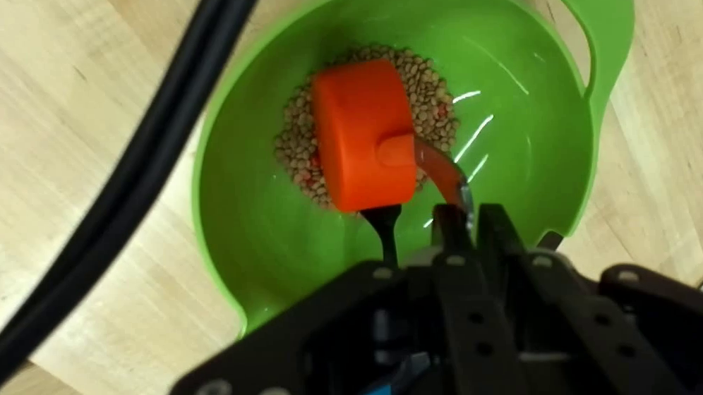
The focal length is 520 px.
[INFO] deeper object, the surface at (0, 63) vs the surface at (80, 367): The surface at (80, 367).
[INFO] depth reading for the black utensil at (383, 223): 0.30 metres.
[INFO] the green bowl at (528, 131) distance from viewpoint: 0.28 metres.
